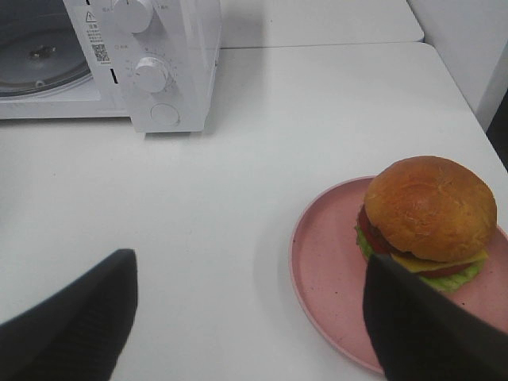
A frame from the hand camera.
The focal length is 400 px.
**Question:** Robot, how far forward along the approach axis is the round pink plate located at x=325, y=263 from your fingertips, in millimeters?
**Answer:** Around 228 mm to go.

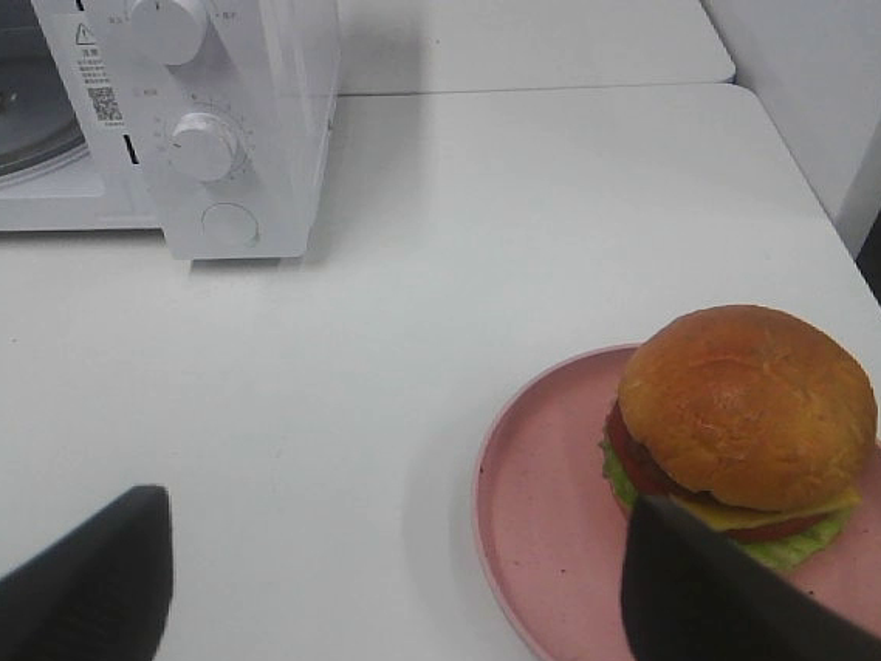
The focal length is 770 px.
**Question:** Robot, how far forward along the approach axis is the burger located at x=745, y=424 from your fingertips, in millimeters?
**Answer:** Around 180 mm to go.

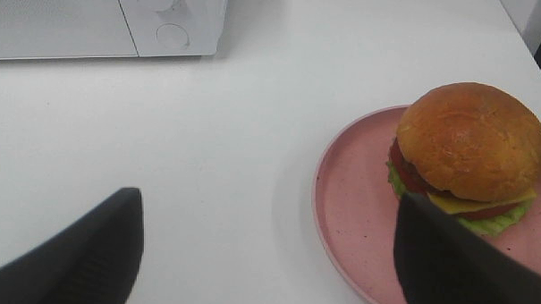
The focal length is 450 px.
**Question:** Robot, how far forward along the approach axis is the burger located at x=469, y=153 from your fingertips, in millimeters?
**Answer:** Around 180 mm to go.

